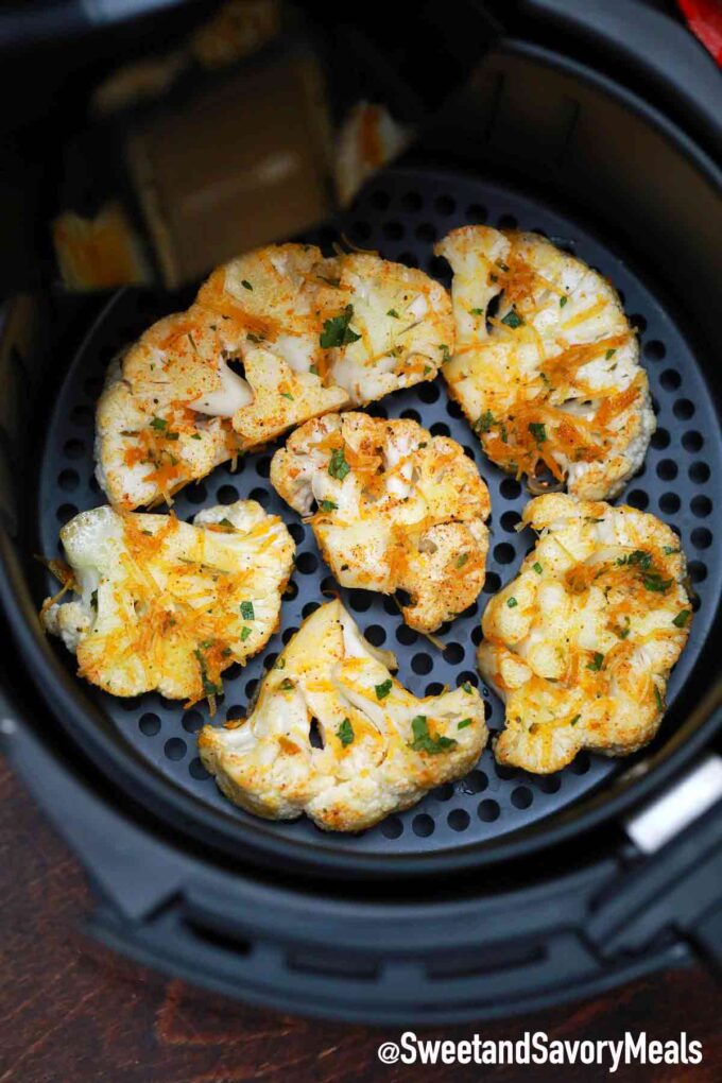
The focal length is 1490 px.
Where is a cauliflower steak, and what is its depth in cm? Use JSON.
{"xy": [261, 364], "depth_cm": 43.3}
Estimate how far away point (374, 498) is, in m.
0.44
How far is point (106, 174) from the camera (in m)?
0.34
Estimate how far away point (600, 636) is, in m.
0.43
